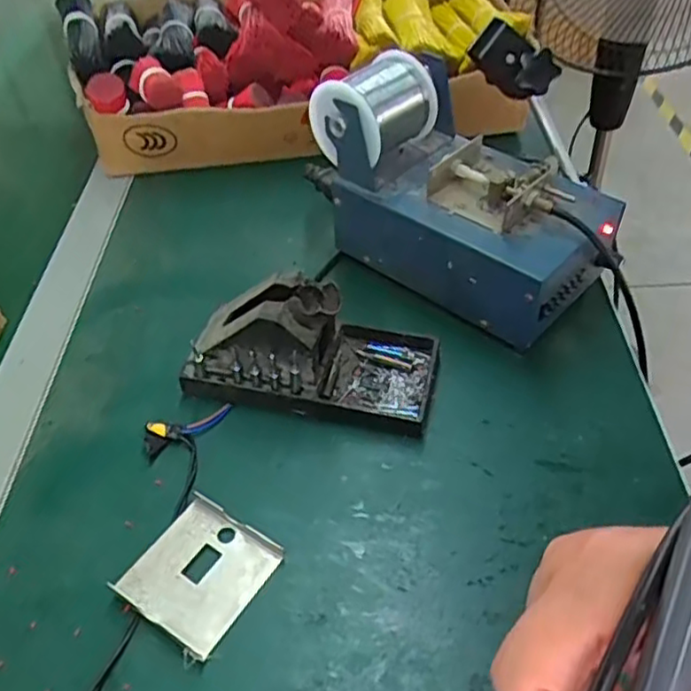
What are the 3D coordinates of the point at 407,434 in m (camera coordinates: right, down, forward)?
(0.039, 0.056, 0.425)

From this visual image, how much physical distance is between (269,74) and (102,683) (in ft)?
1.885

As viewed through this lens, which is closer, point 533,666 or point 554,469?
point 533,666

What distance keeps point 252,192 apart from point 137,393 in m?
0.225

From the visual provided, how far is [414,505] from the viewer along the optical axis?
1.288ft

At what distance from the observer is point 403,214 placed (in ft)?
1.608

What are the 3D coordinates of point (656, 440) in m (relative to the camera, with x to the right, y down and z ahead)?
(0.194, 0.059, 0.420)

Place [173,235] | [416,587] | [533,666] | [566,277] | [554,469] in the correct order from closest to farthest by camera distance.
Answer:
[533,666] < [416,587] < [554,469] < [566,277] < [173,235]

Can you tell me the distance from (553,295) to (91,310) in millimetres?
347

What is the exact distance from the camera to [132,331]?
1.690 ft

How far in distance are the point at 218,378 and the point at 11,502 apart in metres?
0.143

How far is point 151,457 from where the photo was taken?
420 millimetres

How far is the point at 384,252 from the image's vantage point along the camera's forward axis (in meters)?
0.521

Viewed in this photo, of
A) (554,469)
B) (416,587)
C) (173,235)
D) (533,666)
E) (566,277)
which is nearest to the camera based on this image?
(533,666)

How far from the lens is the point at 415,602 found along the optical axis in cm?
35.3

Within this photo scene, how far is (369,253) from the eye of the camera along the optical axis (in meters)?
0.535

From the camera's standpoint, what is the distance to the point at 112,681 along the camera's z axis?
0.328 m

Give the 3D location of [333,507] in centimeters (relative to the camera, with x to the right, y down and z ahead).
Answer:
(-0.7, 9.4, 39.4)

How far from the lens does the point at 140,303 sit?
0.539 metres

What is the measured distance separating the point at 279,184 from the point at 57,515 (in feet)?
1.092

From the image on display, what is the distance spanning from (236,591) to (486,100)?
22.98 inches

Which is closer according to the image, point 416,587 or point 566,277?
point 416,587

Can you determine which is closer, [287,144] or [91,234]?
[91,234]
